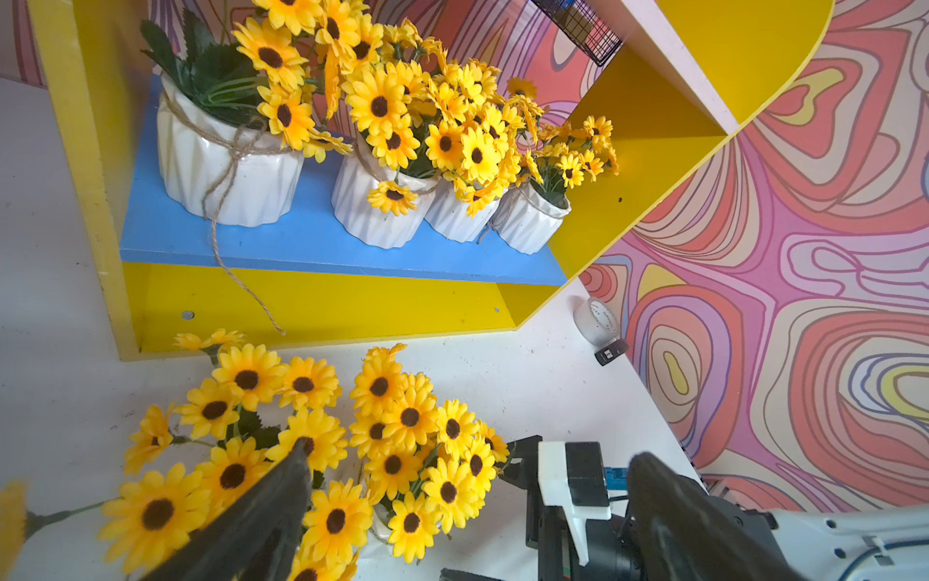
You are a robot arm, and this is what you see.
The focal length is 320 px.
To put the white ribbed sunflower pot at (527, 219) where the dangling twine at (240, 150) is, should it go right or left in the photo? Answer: left
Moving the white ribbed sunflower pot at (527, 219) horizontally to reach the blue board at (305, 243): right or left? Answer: left
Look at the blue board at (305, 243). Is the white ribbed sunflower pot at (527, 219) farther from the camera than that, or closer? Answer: farther
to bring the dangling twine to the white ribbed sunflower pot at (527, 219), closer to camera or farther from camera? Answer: farther
